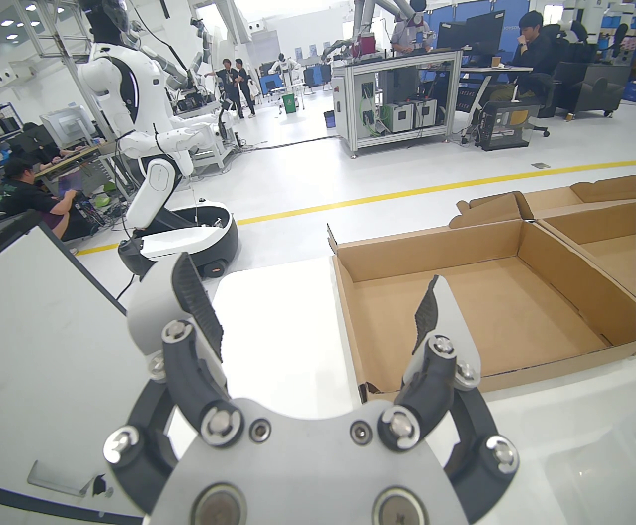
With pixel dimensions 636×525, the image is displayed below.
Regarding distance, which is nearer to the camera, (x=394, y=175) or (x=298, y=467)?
(x=298, y=467)

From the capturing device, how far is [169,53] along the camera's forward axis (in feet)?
10.46

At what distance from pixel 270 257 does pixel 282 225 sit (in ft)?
1.29

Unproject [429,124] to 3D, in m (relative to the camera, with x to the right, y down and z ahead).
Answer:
(1.395, -1.645, 2.691)

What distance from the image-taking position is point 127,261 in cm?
140.1

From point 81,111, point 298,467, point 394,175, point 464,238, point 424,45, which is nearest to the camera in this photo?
point 298,467

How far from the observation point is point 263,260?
1684 millimetres

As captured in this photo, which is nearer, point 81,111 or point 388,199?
point 388,199

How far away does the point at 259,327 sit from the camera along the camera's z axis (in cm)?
38.7

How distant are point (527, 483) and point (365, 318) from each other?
234 mm

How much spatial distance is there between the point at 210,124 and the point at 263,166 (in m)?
2.20

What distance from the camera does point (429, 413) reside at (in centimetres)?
6.4

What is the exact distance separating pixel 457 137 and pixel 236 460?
3.64m

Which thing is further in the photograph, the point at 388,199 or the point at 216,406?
the point at 388,199

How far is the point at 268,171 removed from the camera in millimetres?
2955

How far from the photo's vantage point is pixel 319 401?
292 mm

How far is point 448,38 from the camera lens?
8.060ft

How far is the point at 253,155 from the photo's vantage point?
139.68 inches

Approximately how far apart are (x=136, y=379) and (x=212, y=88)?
5401 mm

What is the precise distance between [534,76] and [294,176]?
2.69 meters

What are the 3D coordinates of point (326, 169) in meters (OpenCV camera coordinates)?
(0.188, -1.091, 2.691)

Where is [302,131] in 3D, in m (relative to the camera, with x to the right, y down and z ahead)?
(-0.122, -2.381, 4.150)

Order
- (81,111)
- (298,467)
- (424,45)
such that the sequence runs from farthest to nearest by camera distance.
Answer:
(81,111), (424,45), (298,467)
